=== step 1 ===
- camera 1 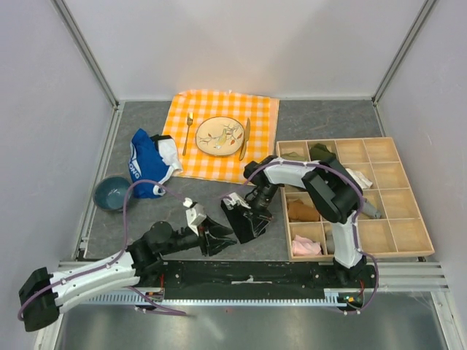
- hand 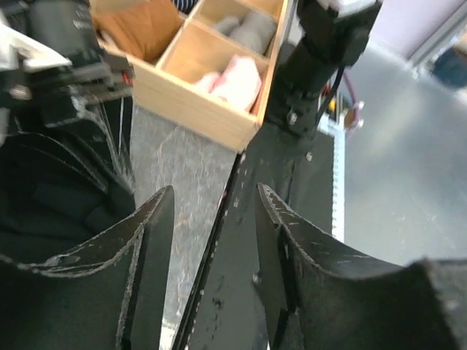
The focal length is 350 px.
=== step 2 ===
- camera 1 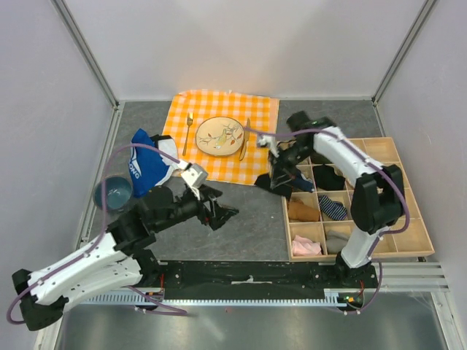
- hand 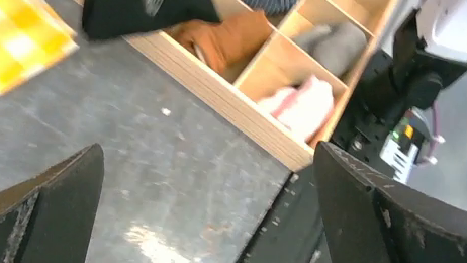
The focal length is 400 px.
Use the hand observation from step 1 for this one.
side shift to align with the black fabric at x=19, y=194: Left 14.4 centimetres
